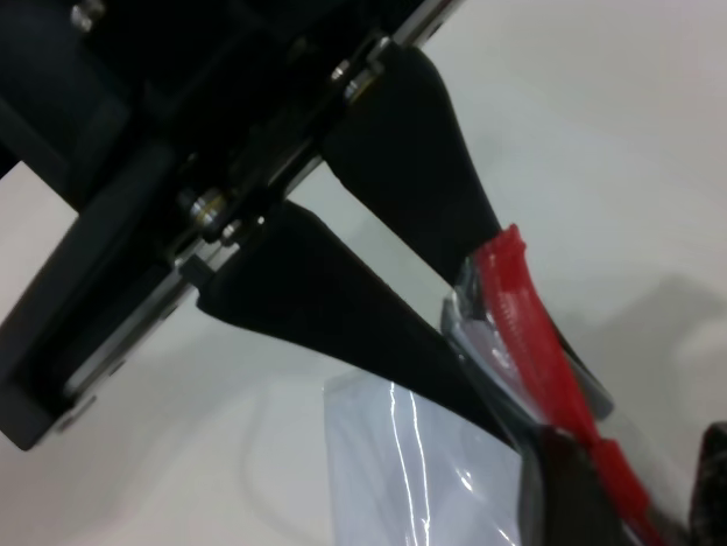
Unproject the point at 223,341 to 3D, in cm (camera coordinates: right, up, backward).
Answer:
(-7.5, -3.7, -37.9)

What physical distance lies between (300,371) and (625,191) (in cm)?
16.8

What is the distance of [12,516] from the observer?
1.317 ft

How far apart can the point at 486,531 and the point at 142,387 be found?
0.705 feet

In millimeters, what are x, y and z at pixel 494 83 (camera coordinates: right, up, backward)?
(67, 98, -369)

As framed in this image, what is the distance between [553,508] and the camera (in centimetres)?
9.5

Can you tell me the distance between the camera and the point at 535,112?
13.63 inches

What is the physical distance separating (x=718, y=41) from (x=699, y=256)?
0.108 metres

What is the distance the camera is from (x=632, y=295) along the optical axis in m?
0.281

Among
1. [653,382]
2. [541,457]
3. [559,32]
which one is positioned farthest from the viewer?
[559,32]

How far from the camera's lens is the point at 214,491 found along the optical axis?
1.102 ft

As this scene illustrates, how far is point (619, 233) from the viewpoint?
11.63 inches

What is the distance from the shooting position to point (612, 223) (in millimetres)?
299

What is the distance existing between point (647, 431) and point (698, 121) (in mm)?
135

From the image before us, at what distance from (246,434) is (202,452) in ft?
0.090

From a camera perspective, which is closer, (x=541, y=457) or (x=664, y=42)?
(x=541, y=457)

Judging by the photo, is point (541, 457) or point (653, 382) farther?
point (653, 382)

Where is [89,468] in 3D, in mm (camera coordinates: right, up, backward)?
(-149, -107, -387)

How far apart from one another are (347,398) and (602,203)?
0.461ft

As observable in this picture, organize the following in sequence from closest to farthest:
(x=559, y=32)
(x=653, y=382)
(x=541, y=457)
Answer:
1. (x=541, y=457)
2. (x=653, y=382)
3. (x=559, y=32)

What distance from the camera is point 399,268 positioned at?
1.112ft

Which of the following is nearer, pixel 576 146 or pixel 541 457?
pixel 541 457

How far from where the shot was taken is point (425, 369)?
0.140m
